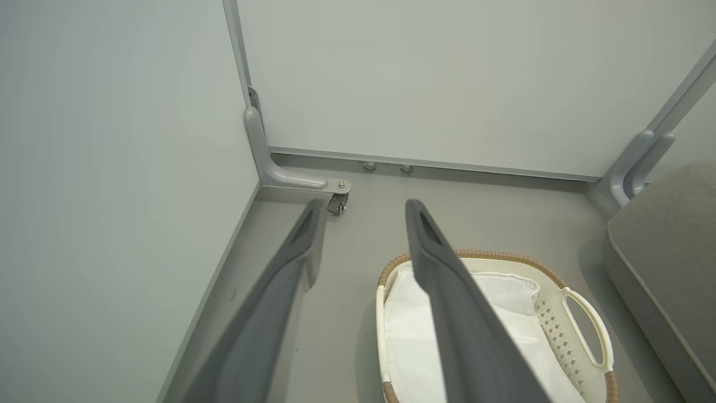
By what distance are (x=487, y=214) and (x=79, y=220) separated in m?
0.746

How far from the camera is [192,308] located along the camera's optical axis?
0.388m

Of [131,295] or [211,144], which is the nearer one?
[131,295]

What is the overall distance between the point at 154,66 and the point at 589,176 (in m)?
0.969

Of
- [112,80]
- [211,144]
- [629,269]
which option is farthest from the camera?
[629,269]

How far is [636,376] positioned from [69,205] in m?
0.819

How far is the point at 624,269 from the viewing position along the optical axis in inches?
19.50

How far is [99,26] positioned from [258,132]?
0.323m

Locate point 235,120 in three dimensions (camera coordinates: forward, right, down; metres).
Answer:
(0.472, -0.213, -0.127)

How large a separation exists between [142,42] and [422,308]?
1.639 ft

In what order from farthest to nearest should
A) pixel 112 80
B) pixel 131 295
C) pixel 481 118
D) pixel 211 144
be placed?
pixel 481 118 > pixel 211 144 > pixel 131 295 > pixel 112 80

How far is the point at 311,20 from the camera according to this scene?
50.7cm

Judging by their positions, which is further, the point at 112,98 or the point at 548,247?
the point at 548,247

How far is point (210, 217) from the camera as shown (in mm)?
421

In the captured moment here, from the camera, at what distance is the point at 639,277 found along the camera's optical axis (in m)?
0.463

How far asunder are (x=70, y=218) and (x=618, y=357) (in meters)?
0.803

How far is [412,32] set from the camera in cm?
51.5

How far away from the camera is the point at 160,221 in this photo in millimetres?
311

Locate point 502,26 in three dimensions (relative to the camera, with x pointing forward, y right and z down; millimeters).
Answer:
(501, 270, -313)

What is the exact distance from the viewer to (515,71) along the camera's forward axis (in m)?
0.556

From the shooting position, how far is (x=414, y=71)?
1.858 ft

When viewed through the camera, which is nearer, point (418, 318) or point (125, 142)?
point (125, 142)

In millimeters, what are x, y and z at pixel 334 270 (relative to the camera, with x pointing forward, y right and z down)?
(562, -48, 159)
